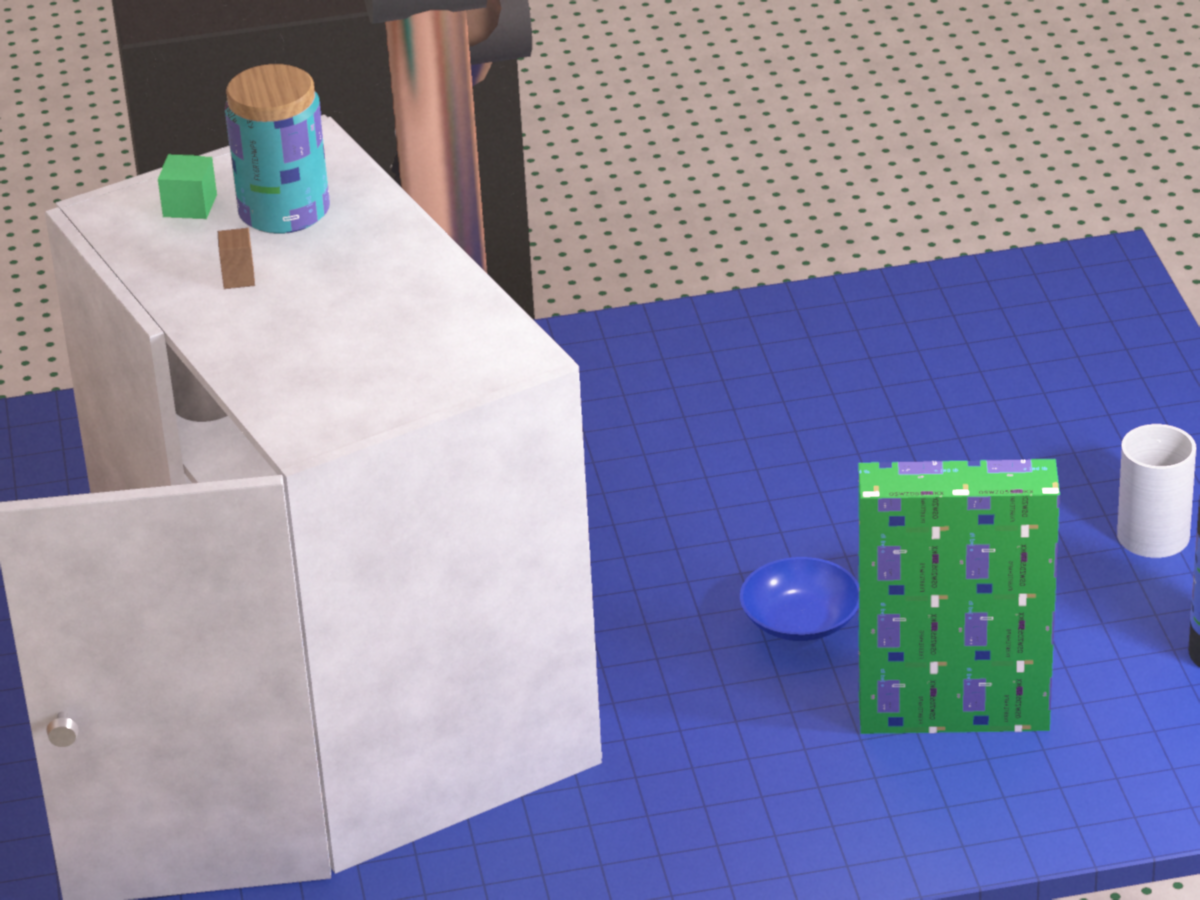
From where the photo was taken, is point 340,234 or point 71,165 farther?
point 71,165

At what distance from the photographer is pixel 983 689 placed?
3.396 meters

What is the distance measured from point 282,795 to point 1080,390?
1078 millimetres

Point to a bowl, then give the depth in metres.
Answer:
(800,598), 3.594 metres

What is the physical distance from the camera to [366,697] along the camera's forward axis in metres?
3.218

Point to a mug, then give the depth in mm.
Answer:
(1156,490), 3576 mm

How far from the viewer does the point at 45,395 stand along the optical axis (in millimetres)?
3935

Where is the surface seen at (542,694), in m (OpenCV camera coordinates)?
(-0.053, 0.226, 3.330)

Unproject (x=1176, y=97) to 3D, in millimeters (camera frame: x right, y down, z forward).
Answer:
(929, -568, 5811)

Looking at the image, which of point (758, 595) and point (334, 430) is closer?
point (334, 430)

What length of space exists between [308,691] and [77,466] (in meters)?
0.742

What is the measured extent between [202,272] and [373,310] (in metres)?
0.175

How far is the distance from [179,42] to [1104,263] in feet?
4.445

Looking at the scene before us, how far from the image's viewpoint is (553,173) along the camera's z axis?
5713 millimetres

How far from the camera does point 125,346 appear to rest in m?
3.292

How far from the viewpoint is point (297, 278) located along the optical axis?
3.275m

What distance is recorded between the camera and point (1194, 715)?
3.435 m

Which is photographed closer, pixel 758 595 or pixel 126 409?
pixel 126 409

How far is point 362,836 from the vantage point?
3.307 metres
